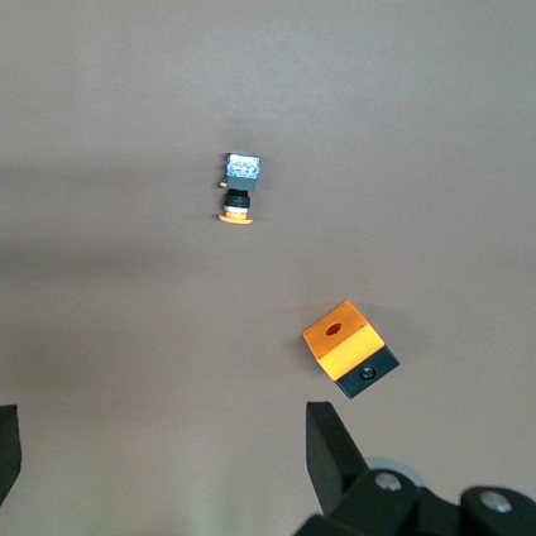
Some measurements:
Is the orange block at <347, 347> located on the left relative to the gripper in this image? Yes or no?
No.
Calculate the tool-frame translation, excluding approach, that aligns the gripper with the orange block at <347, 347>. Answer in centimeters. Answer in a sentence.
Move the gripper 18.1 centimetres right and 10.6 centimetres down.
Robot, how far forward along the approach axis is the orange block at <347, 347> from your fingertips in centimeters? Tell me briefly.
Something like 36.1 centimetres.
